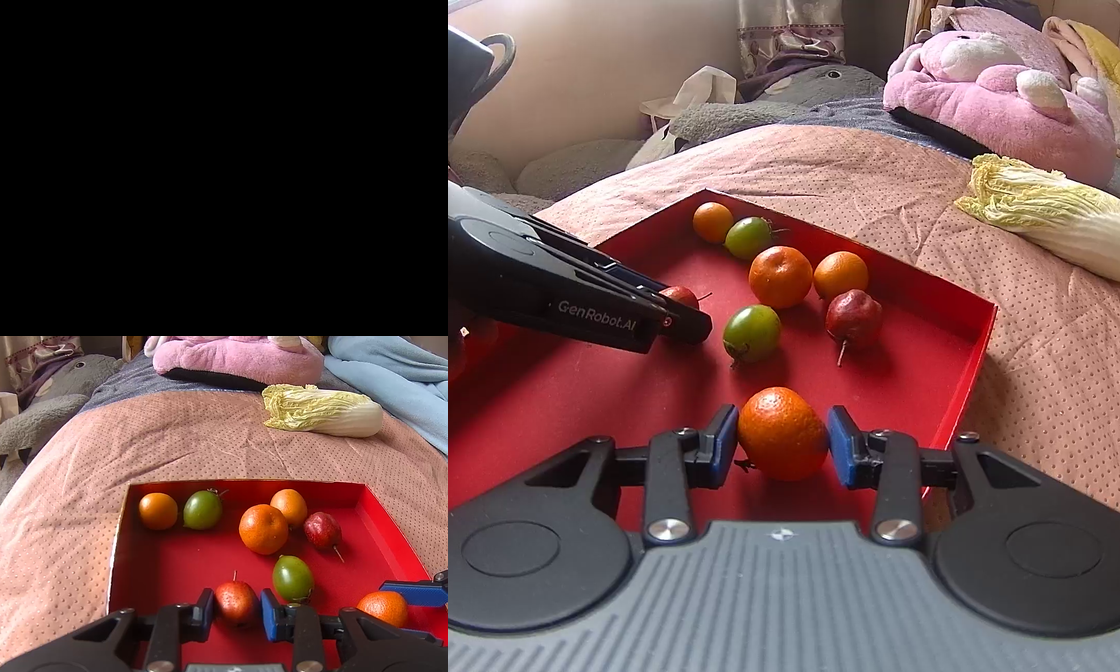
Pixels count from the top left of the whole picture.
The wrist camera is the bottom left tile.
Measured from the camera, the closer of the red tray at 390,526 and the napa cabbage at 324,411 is the red tray.
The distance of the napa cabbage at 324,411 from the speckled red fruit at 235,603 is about 0.327 m.
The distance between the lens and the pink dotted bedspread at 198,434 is 0.315 m.
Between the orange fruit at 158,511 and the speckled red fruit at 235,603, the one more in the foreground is the speckled red fruit.
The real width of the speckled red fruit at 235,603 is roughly 0.024 m.
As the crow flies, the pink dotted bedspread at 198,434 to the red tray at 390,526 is 0.255 m.
